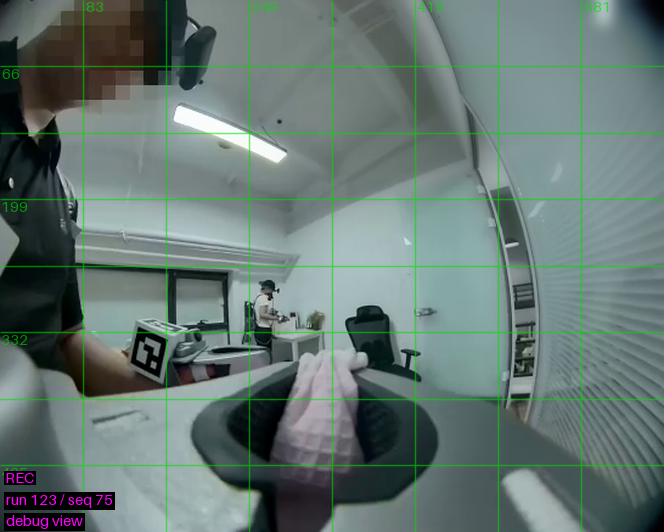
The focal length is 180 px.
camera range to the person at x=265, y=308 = 2.5 m
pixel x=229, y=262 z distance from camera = 2.7 m
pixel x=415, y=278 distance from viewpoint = 1.9 m
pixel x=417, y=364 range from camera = 1.8 m
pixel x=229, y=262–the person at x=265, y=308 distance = 1.0 m
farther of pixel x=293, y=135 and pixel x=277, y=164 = Pixel x=277, y=164
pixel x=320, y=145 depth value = 2.5 m
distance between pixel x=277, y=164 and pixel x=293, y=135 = 0.6 m
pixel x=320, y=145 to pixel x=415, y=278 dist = 2.3 m
